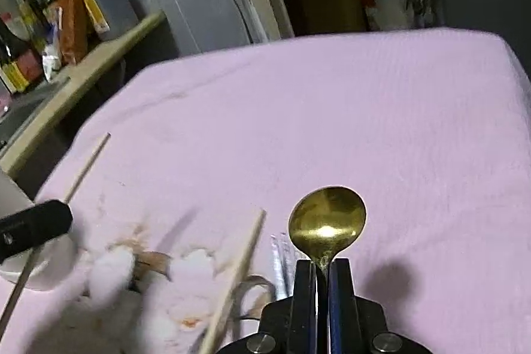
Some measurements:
For a two-finger grasp, how wide is the gold spoon?
Somewhere near 2.6 centimetres.
I want the one farther from the camera, the fork or the gold spoon.
The fork, it's more distant.
I'd like the distance from the camera to the tablecloth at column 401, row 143.
24.1 centimetres.
